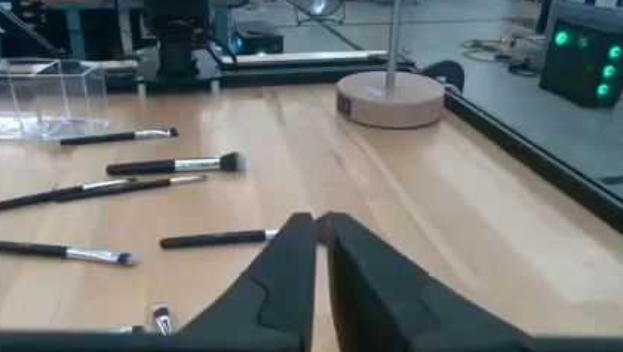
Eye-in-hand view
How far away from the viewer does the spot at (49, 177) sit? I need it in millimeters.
It's roughly 466 mm from the lens.
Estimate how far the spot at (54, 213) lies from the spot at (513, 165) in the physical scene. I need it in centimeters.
Looks like 45.5 cm.
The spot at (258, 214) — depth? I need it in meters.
Around 0.423 m.
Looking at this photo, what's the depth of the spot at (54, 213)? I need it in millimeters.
I'd say 409 mm.
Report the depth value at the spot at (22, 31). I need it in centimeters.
Its depth is about 61.6 cm.
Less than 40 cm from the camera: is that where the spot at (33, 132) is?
No.
